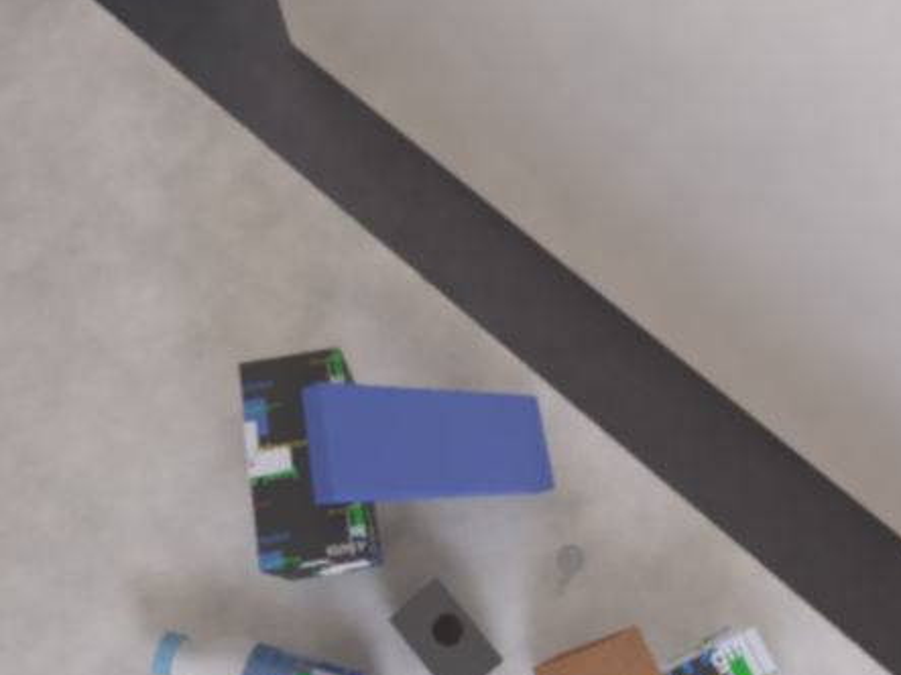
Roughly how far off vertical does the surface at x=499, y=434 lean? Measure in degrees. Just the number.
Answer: 46
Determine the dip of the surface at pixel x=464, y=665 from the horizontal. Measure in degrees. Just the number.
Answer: 0
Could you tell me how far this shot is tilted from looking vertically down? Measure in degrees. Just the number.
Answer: 17
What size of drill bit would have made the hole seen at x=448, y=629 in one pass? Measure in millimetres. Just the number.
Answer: 22
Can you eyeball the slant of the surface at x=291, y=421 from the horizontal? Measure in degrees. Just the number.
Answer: 0
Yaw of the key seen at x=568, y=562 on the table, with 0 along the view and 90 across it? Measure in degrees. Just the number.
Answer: 23
